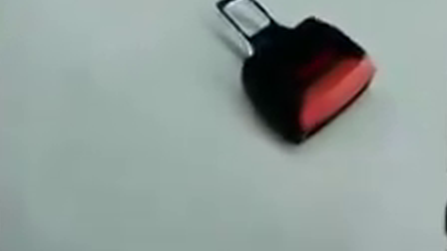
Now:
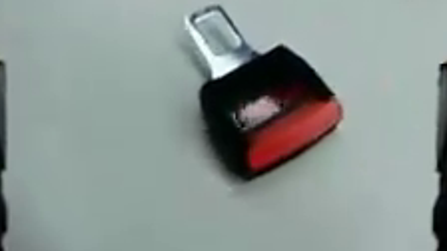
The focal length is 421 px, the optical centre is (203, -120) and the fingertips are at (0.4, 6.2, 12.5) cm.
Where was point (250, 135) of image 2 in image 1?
[298, 100]
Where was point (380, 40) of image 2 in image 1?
[390, 10]
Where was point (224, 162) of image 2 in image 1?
[273, 128]
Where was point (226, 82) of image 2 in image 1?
[265, 57]
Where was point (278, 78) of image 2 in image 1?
[313, 46]
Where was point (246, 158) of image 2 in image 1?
[297, 122]
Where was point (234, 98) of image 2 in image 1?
[275, 70]
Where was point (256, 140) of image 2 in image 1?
[304, 104]
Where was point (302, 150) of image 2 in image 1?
[345, 107]
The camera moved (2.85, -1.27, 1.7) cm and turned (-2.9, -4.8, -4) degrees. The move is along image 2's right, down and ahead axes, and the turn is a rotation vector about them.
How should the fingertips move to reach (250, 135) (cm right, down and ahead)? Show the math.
Match in image 1: (298, 100)
Lens distortion: noticeable, but triangulation still works here
Corrected for the turn = (298, 100) rotated by (2.9, 4.8, 4) degrees = (318, 85)
Parallax in x = 318 - 250 = 68 px
Pixels from centre = 318 - 203 = 115 px
Depth = (focal length * move right - pixels from centre * move ahead) / parallax = (421 * 2.85 - 115 * 1.7) / 68 = (1199.85 - 195.5) / 68 = 1004.35 / 68 = 14.8 cm
Right of the camera ~ 1.9 cm
Down from the camera ~ 10.4 cm
Offset = (right, down, depth) - fingertips = (1.9, 10.4, 14.8) - (0.4, 6.2, 12.5) = (1.5, 4.2, 2.3) cm
Between the fingers? no
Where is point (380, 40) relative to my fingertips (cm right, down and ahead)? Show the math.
Match in image 1: (390, 10)
Lens distortion: noticeable, but triangulation still works here
Corrected for the turn = (390, 10) rotated by (2.9, 4.8, 4) degrees = (421, 6)
Parallax in x = 421 - 380 = 41 px
Pixels from centre = 421 - 203 = 218 px
Depth = (focal length * move right - pixels from centre * move ahead) / parallax = (421 * 2.85 - 218 * 1.7) / 41 = (1199.85 - 370.6) / 41 = 829.25 / 41 = 20.2 cm
Right of the camera ~ 9.6 cm
Down from the camera ~ 8.7 cm
Offset = (right, down, depth) - fingertips = (9.6, 8.7, 20.2) - (0.4, 6.2, 12.5) = (9.2, 2.5, 7.7) cm
Between the fingers? no
